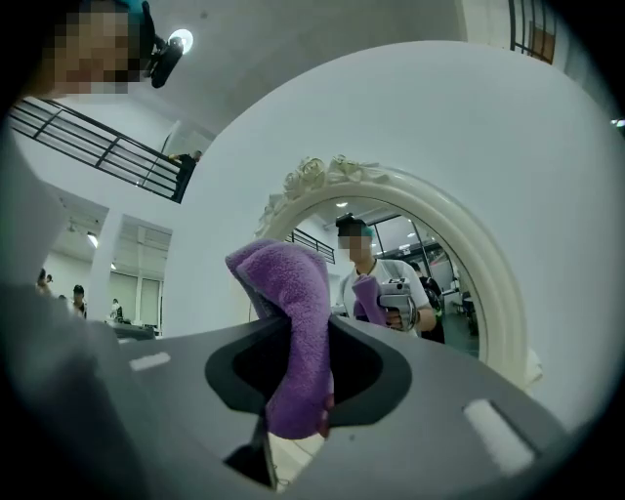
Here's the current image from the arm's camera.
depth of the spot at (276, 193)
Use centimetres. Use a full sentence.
From where the picture was taken, the spot at (276, 193) is about 31.7 cm away.
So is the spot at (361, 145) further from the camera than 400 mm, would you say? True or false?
false
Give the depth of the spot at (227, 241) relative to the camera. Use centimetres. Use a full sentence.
The spot at (227, 241) has a depth from the camera of 44.1 cm.
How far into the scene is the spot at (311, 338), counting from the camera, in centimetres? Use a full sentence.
Measured from the camera, the spot at (311, 338) is 9.1 cm away.
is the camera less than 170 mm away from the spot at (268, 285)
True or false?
true
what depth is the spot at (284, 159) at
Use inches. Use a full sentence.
From the viewpoint of this photo, the spot at (284, 159) is 15.1 in away.
